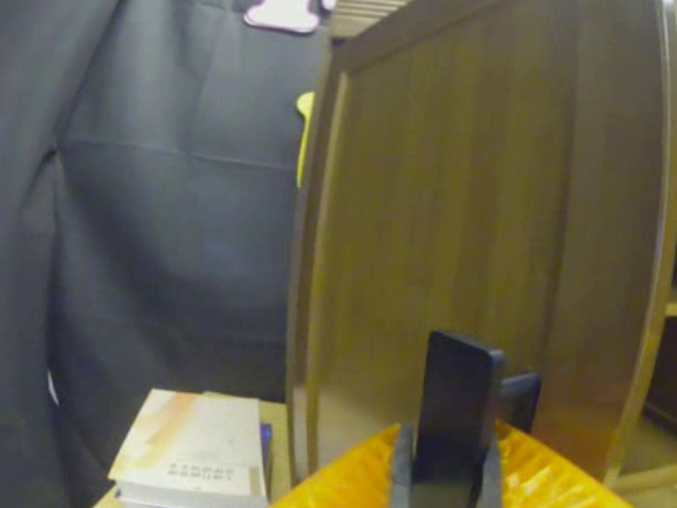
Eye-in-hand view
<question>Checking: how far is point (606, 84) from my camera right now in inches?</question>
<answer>4.8 inches</answer>
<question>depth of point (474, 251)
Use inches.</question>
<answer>7.5 inches</answer>
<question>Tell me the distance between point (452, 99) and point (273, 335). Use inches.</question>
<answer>31.7 inches</answer>
